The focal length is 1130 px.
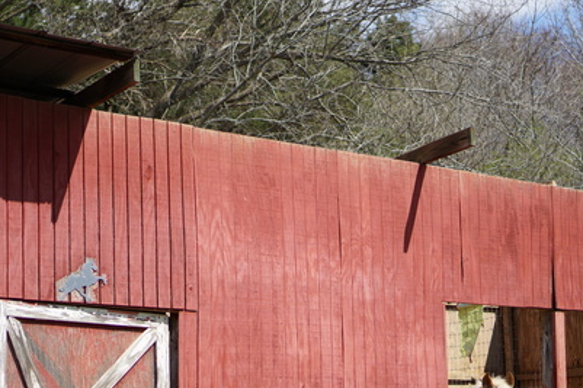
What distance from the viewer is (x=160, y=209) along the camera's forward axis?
24.2 feet

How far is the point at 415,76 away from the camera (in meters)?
15.4

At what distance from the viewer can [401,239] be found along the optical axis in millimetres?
8661

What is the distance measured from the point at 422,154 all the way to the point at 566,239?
1.89 metres

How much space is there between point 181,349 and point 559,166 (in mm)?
14518

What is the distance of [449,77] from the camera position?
16925 mm

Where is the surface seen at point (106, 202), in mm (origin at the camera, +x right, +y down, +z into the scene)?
(-1169, 56, 7138)

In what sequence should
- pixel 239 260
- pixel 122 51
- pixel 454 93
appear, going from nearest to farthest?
pixel 122 51, pixel 239 260, pixel 454 93

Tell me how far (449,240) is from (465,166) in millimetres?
9966

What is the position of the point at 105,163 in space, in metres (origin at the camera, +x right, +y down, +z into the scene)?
(-1.18, -0.19, 7.19)

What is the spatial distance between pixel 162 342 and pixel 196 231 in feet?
2.61

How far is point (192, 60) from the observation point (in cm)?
1327

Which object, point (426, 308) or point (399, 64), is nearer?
point (426, 308)

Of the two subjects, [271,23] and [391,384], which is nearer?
[391,384]

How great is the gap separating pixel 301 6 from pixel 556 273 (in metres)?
5.40

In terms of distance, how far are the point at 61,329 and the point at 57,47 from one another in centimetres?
167

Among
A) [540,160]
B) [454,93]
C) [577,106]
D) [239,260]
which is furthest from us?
[577,106]

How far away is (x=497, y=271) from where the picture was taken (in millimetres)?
9208

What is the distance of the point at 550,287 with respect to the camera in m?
9.58

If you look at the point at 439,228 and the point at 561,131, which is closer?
the point at 439,228

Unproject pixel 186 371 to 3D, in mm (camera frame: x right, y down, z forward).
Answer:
(-681, 1152, 7255)

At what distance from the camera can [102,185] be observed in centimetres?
714

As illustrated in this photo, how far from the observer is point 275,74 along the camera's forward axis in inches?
541
